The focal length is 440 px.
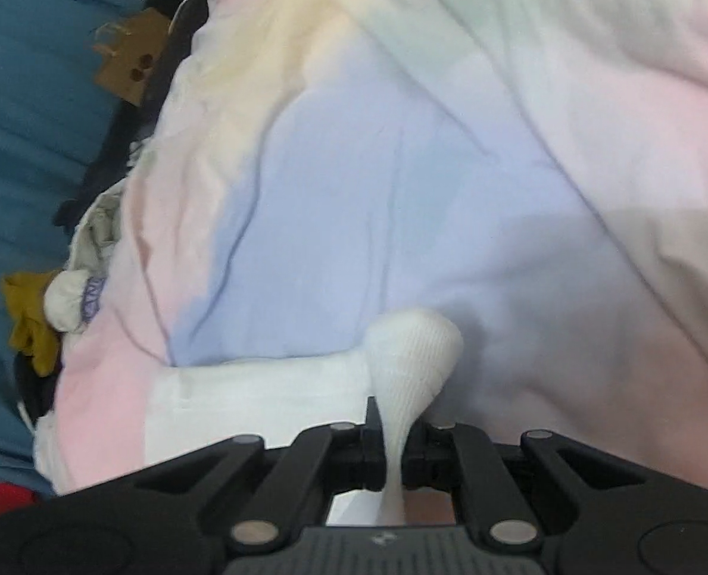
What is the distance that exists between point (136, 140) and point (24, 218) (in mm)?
467

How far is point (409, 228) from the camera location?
0.626 ft

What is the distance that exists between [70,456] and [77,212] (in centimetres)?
88.2

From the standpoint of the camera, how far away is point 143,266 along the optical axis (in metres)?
0.37

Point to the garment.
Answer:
(259, 402)

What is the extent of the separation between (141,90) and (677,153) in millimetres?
1433

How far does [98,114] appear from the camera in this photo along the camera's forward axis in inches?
50.51

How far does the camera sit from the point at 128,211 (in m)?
0.43

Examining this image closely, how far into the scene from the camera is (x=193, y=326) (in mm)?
291

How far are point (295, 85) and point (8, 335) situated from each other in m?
1.41

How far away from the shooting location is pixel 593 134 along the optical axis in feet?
0.48

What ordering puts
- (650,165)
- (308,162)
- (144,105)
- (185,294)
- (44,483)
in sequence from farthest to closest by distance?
(44,483) > (144,105) > (185,294) > (308,162) > (650,165)

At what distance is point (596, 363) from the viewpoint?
0.13 m

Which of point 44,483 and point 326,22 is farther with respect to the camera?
point 44,483

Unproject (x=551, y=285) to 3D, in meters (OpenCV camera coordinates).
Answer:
(0.071, -0.001, 0.149)

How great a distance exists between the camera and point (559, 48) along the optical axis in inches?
6.14

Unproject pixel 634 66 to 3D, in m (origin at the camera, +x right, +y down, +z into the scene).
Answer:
(0.108, -0.090, 0.135)

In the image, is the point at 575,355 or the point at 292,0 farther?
the point at 292,0
